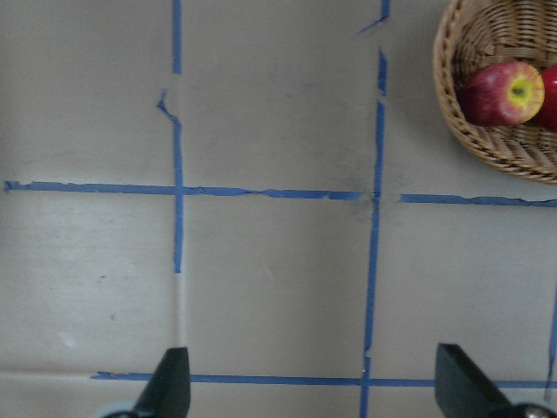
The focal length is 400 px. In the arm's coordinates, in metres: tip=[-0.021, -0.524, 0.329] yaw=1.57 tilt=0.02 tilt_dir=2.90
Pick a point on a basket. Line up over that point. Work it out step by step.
Basket: pixel (482, 34)
Where the gripper would land: (290, 236)
Error right in the image ≈ 0.220 m
Error up in the image ≈ 0.229 m
Image right, in the arm's axes = (cos(yaw), sin(yaw)) = (cos(1.57), sin(1.57)) = (0.001, 1.000)
Image up, in the arm's axes = (-sin(yaw), cos(yaw)) = (-1.000, 0.001)
Move = error right × image right + error up × image up = 0.220 × (0.001, 1.000) + 0.229 × (-1.000, 0.001) = (-0.229, 0.220) m
Target = tip + move = (-0.021, -0.524) + (-0.229, 0.220) = (-0.250, -0.304) m
Length of the move = √((-0.229)² + 0.220²) = 0.318 m
Lined up before moving (within 0.02 m)? 0.318 ≥ 0.02, so no
